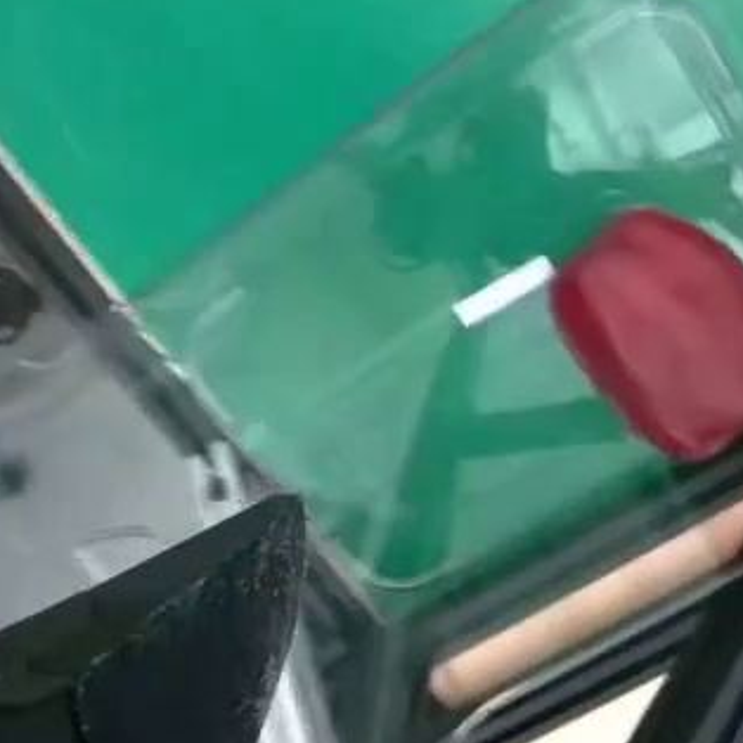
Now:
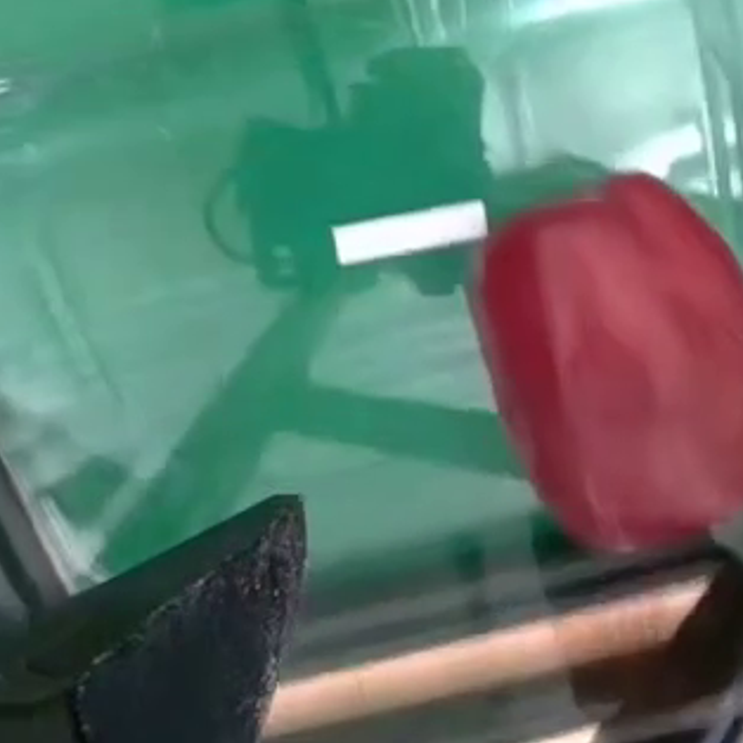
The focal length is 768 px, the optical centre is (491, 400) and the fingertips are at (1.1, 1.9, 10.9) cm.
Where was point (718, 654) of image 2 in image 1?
out of view
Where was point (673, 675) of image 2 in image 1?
out of view
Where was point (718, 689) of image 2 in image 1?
out of view
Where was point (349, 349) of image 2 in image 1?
[492, 382]
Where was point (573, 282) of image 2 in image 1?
[610, 296]
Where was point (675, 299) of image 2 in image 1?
[679, 286]
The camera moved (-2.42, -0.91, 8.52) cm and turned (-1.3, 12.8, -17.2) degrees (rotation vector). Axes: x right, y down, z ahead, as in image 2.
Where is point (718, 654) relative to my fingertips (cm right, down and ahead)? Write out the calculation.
Same point in image 1: out of view, so can't triangulate
Depth by eye ≈ 17.6 cm
Right of the camera = (x - centre x) * depth / focal length = (718 - 491) * 17.6 / 768 = 5.2 cm
Down from the camera = (y - centre y) * depth / focal length = (654 - 400) * 17.6 / 768 = 5.8 cm
Offset = (right, down, depth) - fingertips = (5.2, 5.8, 17.6) - (1.1, 1.9, 10.9) = (4.1, 3.9, 6.7) cm
Between the fingers? no
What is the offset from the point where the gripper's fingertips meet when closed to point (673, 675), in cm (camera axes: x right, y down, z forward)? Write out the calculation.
Same point in image 1: out of view, so can't triangulate
Depth by eye ≈ 17.4 cm
Right of the camera = (x - centre x) * depth / focal length = (673 - 491) * 17.4 / 768 = 4.1 cm
Down from the camera = (y - centre y) * depth / focal length = (675 - 400) * 17.4 / 768 = 6.2 cm
Offset = (right, down, depth) - fingertips = (4.1, 6.2, 17.4) - (1.1, 1.9, 10.9) = (3.0, 4.3, 6.5) cm
Between the fingers? no
